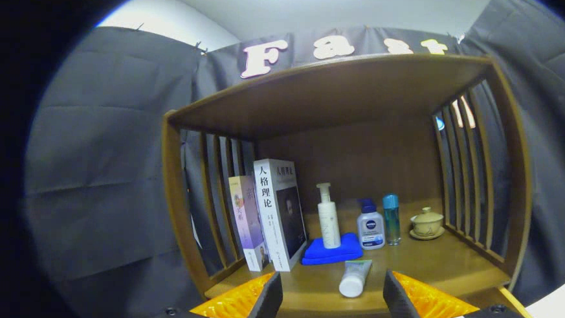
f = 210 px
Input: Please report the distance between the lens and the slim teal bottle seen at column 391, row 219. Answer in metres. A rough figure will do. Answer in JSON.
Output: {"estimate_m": 0.41}
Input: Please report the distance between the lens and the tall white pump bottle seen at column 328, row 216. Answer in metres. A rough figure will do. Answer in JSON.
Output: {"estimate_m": 0.46}
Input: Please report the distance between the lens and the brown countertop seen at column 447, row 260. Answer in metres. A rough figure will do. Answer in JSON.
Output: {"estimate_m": 0.25}
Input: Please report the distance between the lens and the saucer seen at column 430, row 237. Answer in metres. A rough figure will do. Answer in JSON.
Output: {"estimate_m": 0.36}
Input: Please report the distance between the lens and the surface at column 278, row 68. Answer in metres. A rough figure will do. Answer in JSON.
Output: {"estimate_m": 1.19}
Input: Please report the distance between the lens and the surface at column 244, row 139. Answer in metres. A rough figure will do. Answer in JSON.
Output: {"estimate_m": 0.61}
